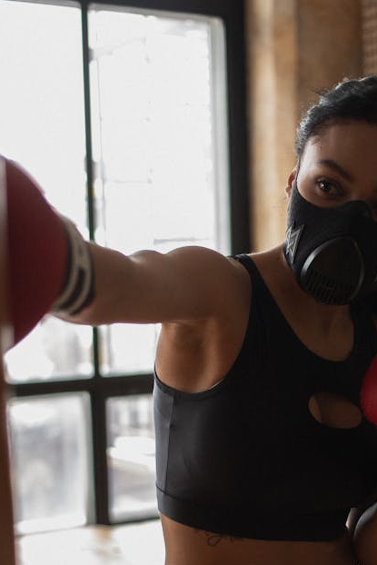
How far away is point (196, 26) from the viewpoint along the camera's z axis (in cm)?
487

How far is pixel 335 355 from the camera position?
1223mm

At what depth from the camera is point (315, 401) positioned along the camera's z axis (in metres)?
1.16

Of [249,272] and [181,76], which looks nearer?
[249,272]

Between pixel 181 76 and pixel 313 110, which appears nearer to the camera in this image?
pixel 313 110

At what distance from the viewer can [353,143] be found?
3.88 ft

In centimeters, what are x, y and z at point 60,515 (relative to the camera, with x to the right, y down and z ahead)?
(-59, 106, 437)

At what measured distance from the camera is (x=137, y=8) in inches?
182

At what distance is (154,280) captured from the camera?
916 millimetres

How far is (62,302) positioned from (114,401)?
12.5ft

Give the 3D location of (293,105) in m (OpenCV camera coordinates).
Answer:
(0.50, -0.83, 4.65)

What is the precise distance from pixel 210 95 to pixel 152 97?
357 millimetres

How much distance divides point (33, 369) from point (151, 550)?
98cm

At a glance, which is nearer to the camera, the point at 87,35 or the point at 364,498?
the point at 364,498

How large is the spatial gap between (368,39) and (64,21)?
147cm

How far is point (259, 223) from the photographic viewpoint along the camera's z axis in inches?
192

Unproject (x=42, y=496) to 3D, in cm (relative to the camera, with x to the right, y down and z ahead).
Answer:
(-66, 96, 433)

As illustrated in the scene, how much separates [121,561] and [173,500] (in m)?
2.73

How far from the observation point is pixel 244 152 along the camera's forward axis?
4937 mm

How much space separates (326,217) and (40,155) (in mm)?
3320

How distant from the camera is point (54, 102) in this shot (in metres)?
4.40
